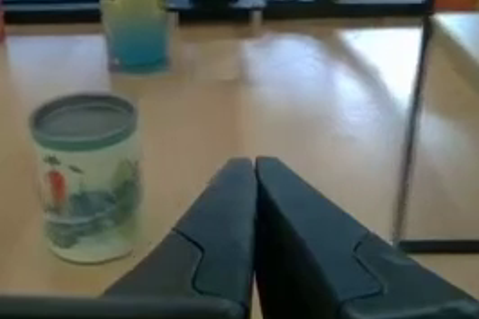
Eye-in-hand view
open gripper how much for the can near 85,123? 0.059 m
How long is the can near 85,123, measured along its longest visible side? 0.103 m
